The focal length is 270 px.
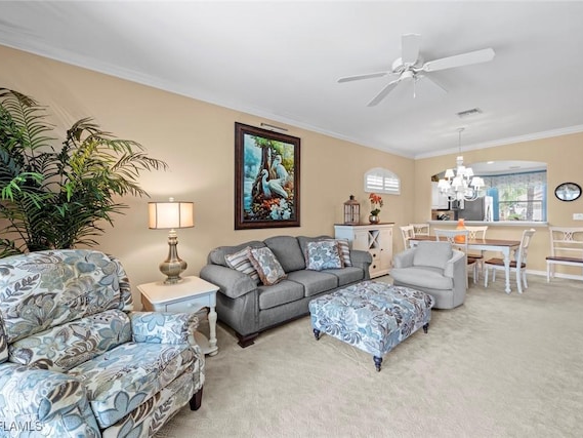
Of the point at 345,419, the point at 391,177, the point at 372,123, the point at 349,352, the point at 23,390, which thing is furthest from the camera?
the point at 391,177

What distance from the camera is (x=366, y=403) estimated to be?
1799mm

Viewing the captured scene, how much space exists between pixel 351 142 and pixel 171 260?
396 centimetres

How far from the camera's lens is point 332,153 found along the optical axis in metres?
4.86

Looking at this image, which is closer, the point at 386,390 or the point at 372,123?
the point at 386,390

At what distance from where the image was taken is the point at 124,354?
1656mm

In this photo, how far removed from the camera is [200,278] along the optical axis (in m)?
2.95

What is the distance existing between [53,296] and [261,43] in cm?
240

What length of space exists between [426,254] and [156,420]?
3633 millimetres

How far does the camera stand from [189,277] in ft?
9.44

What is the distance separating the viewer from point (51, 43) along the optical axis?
2372mm

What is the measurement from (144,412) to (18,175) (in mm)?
1734

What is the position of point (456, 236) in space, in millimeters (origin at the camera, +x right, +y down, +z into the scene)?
(2881, 302, 4582)

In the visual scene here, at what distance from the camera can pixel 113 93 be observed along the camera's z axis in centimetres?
273

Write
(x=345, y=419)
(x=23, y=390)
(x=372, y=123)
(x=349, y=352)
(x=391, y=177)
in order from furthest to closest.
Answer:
(x=391, y=177) > (x=372, y=123) > (x=349, y=352) > (x=345, y=419) > (x=23, y=390)

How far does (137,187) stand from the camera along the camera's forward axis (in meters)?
2.77

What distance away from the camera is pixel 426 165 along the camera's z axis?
6.57 metres

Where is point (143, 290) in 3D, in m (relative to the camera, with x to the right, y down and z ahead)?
(-1.32, 0.65, 2.46)

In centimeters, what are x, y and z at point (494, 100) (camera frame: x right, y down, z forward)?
(270, -158, 348)

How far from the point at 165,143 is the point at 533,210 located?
33.1 ft

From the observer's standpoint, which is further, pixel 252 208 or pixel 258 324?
pixel 252 208

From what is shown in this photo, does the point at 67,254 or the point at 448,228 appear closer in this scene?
the point at 67,254

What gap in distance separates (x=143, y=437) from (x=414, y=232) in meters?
5.28
